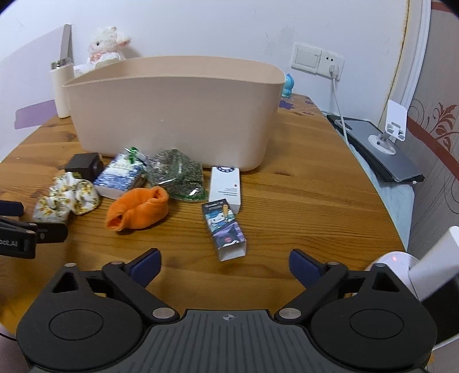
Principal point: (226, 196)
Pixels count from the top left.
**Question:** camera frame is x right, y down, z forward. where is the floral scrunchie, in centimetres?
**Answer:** [-17.0, -0.2, 18.4]

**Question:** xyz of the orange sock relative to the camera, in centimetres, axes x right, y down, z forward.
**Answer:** [-8.1, 0.7, 18.5]

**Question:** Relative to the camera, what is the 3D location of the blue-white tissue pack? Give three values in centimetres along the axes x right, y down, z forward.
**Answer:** [-11.5, -2.5, 21.3]

